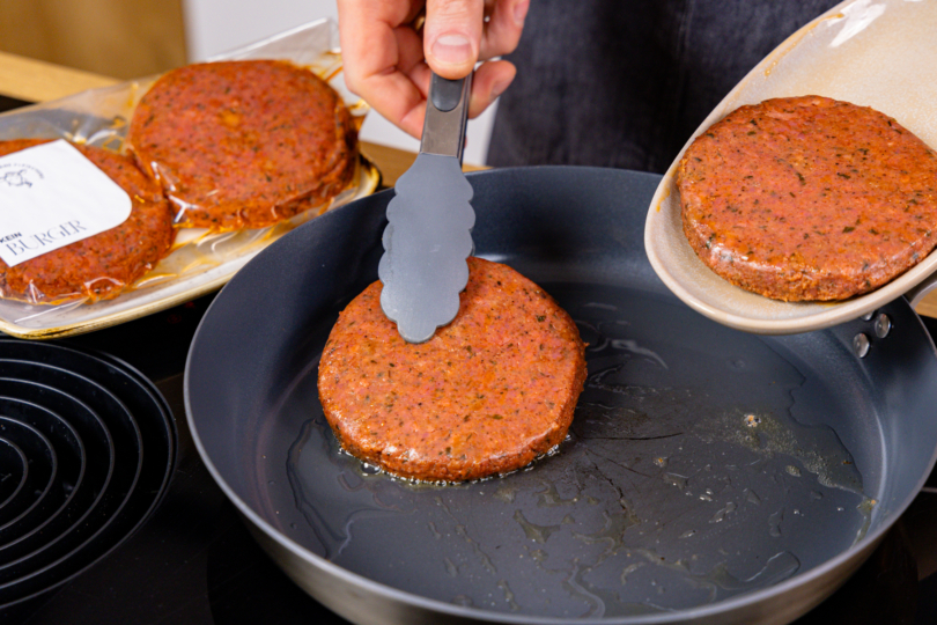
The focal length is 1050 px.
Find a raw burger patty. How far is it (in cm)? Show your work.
Pixel: (456, 381)
Endpoints: (324, 406), (583, 355)
Apparent span = √((583 − 324)² + (406 − 355)²) = 264 px
Physical span ≈ 10.3 cm
Distance from the camera = focal length × physical span / apparent span = 1050 × 10.3 / 264 = 41.0 cm
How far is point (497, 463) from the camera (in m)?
0.392
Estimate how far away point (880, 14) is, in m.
0.429
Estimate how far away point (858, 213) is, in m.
0.384
